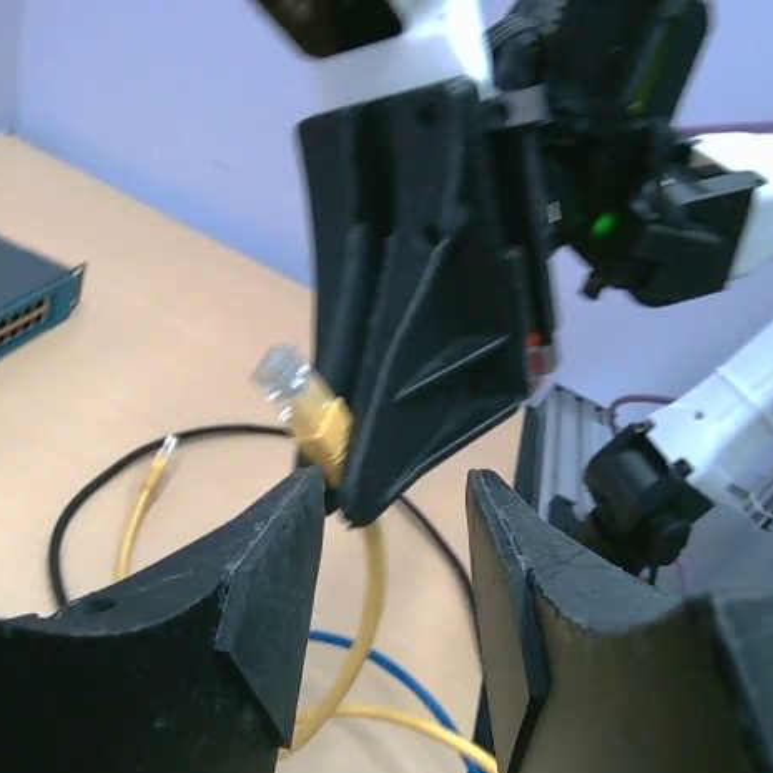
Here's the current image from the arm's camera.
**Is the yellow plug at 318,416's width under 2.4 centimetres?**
Yep

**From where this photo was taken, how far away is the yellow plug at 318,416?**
Approx. 159 millimetres

